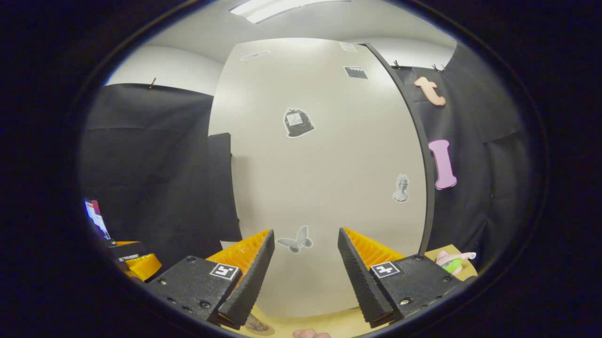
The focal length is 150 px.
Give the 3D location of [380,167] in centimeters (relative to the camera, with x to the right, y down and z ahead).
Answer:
(12.8, -0.9, 22.5)

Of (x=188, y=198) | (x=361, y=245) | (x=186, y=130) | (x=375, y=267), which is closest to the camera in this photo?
(x=375, y=267)

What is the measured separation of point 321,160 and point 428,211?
0.231m

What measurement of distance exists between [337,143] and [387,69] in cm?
25.7

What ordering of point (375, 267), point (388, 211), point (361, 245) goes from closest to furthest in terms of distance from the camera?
point (375, 267)
point (361, 245)
point (388, 211)

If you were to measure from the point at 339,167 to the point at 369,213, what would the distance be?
10.0 centimetres

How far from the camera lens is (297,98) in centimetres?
24.3

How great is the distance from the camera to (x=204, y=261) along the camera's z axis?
0.065m

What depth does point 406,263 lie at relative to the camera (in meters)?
0.060

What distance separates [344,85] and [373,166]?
18.7 centimetres

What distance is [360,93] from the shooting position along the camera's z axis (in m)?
0.238

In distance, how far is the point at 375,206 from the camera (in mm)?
221

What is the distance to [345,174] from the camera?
0.228 metres

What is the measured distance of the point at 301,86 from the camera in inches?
9.66

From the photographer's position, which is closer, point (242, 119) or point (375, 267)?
point (375, 267)

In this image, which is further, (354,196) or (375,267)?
(354,196)

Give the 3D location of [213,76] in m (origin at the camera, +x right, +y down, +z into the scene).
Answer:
(-0.884, -1.086, 1.024)

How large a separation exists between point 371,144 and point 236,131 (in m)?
0.233

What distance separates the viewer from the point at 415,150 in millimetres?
214

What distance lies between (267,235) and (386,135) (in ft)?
0.820

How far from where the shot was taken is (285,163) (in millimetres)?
232

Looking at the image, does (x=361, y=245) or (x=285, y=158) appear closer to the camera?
(x=361, y=245)

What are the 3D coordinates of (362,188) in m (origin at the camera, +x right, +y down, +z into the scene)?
(0.095, 0.030, 0.225)
